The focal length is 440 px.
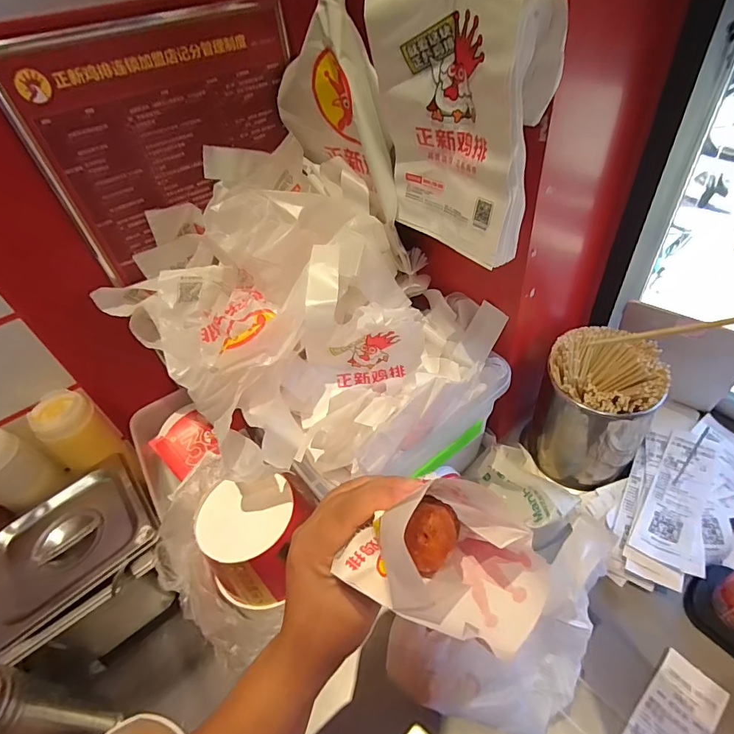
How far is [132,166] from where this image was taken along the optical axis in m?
0.490

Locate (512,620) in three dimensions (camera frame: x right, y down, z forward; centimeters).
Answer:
(6.9, 11.9, 20.5)

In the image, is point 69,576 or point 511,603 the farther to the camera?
point 69,576

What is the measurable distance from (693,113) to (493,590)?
49.1 cm

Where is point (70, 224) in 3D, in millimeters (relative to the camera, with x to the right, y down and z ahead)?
(-330, -160, 502)

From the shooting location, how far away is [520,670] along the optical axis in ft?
1.230

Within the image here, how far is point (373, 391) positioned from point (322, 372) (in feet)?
0.357

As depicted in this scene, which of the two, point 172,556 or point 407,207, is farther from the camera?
point 172,556

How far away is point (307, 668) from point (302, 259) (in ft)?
1.239

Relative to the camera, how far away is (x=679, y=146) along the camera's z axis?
1.444ft

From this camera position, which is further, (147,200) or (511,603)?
(147,200)

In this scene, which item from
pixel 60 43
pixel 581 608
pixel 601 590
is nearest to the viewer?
pixel 581 608

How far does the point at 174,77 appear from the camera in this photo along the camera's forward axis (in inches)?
18.37

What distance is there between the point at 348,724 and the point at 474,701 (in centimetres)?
15.2

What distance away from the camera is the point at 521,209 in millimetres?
352

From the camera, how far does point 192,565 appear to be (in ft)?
1.577

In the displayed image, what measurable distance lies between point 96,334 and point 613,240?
674 mm

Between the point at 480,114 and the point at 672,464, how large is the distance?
1.561 feet

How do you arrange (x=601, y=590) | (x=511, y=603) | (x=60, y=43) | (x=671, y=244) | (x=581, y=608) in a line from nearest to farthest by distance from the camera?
(x=511, y=603) < (x=581, y=608) < (x=60, y=43) < (x=601, y=590) < (x=671, y=244)

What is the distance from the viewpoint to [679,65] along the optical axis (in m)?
0.395

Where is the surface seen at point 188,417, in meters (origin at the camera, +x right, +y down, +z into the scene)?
(-0.268, 0.075, 0.678)

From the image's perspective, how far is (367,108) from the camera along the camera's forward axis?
425 millimetres

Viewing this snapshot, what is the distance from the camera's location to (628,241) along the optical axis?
523mm
